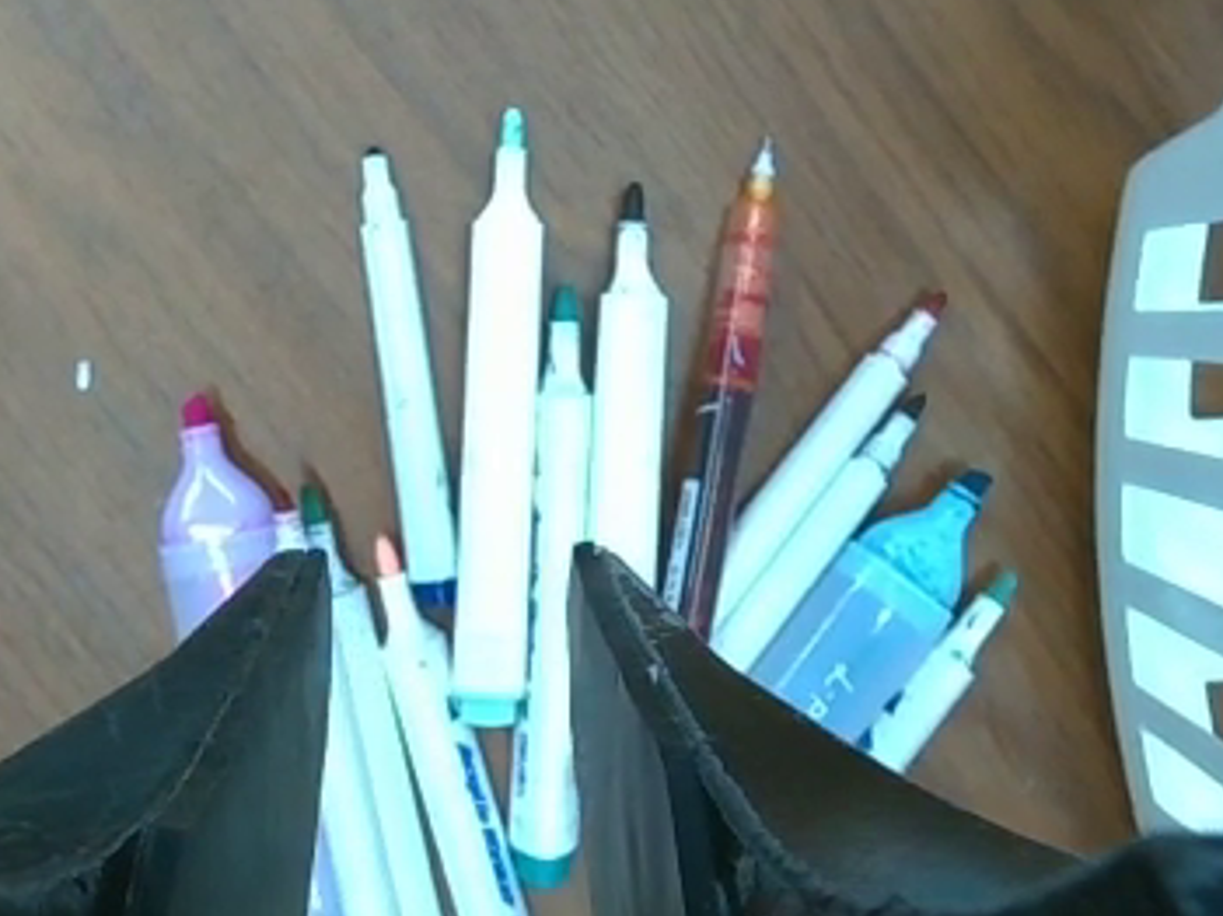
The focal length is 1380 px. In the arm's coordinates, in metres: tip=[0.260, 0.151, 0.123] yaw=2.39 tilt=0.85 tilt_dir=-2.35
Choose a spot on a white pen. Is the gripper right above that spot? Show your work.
White pen: pixel (511, 235)
Spot straight below the gripper: (437, 496)
Gap right in the picture ≈ 0.013 m
Gap up in the picture ≈ 0.048 m
Picture right, in the arm's axes = (cos(yaw), sin(yaw)) = (cos(2.39), sin(2.39)) = (-0.731, 0.683)
Picture up, in the arm's axes = (-sin(yaw), cos(yaw)) = (-0.683, -0.731)
Move = gap right × picture right + gap up × picture up = 0.013 × (-0.731, 0.683) + 0.048 × (-0.683, -0.731) = (-0.042, -0.026) m
Goal = tip + move = (0.260, 0.151) + (-0.042, -0.026) = (0.218, 0.125) m
Distance to move = √((-0.042)² + (-0.026)²) = 0.049 m
Lined up (within 0.02 m)? 0.049 ≥ 0.02, so no
